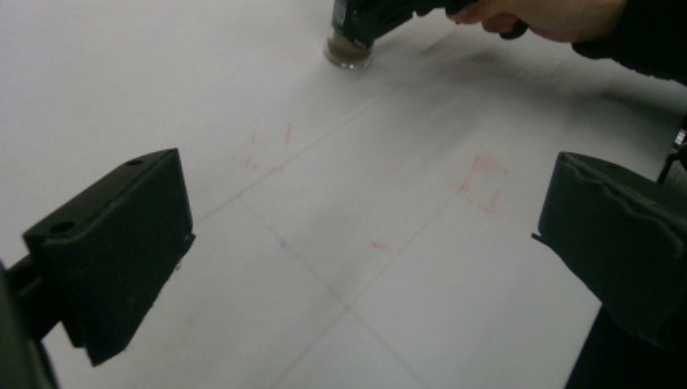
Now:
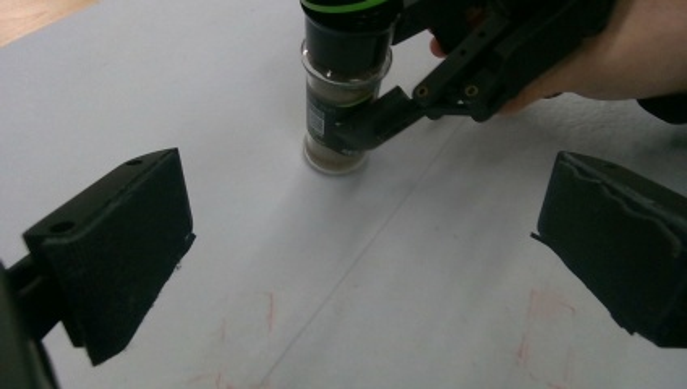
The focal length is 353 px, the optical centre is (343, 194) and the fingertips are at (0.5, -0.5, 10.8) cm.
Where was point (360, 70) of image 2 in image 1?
out of view
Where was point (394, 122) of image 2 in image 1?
[394, 11]
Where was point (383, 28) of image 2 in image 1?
out of view
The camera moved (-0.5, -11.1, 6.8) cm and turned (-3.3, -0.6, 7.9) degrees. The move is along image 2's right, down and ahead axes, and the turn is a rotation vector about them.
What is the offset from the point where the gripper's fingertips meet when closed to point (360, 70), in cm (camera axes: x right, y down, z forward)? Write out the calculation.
Same point in image 1: out of view, so can't triangulate
Depth by eye ~ 14.9 cm
Right of the camera = (x - centre x) * depth / focal length = (360 - 343) * 14.9 / 353 = 0.7 cm
Down from the camera = (y - centre y) * depth / focal length = (70 - 194) * 14.9 / 353 = -5.2 cm
Offset = (right, down, depth) - fingertips = (0.7, -5.2, 14.9) - (0.5, -0.5, 10.8) = (0.2, -4.7, 4.1) cm
Between the fingers? no
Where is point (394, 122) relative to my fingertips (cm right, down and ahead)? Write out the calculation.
Same point in image 1: (394, 11)
Lens distortion: small
Without the rotation = (394, 11) rotated by (3.3, 0.6, -7.9) degrees = (372, -22)
Disparity in y = -22 - 122 = -144 px
Pixels from centre = -22 - 194 = -216 px
Depth = (focal length * move down - pixels from centre * move ahead) / disparity = (353 * (-11.1) - (-216) * 6.8) / (-144) = (-3918.3 - (-1468.8)) / (-144) = -2449.5 / (-144) = 17.0 cm
Right of the camera = (x - centre x) * depth / focal length = (394 - 343) * 17.0 / 353 = 2.5 cm
Down from the camera = (y - centre y) * depth / focal length = (122 - 194) * 17.0 / 353 = -3.5 cm
Offset = (right, down, depth) - fingertips = (2.5, -3.5, 17.0) - (0.5, -0.5, 10.8) = (2.0, -3.0, 6.2) cm
Between the fingers? no
